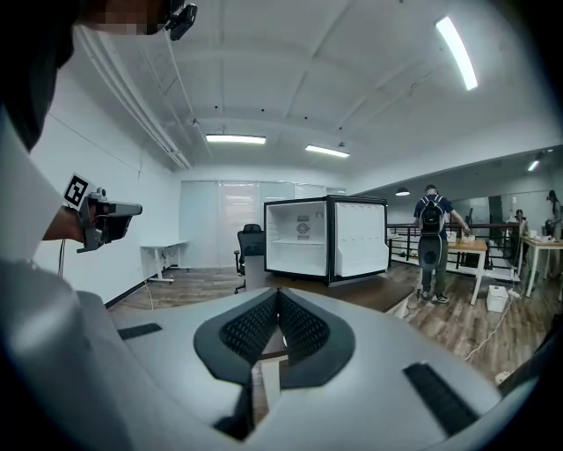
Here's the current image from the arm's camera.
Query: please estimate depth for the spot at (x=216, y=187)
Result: The depth of the spot at (x=216, y=187) is 3.43 m.
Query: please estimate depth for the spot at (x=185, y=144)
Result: The depth of the spot at (x=185, y=144) is 2.93 m.
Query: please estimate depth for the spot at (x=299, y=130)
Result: The depth of the spot at (x=299, y=130) is 3.11 m.
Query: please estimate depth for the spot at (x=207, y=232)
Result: The depth of the spot at (x=207, y=232) is 3.25 m.
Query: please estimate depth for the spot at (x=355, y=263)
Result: The depth of the spot at (x=355, y=263) is 0.63 m.
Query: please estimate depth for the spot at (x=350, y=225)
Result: The depth of the spot at (x=350, y=225) is 0.66 m.
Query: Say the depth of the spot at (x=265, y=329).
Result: Judging by eye, the spot at (x=265, y=329) is 0.09 m from the camera.
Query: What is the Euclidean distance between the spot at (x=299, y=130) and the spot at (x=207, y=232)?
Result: distance from the spot at (x=299, y=130) to the spot at (x=207, y=232) is roughly 3.65 m
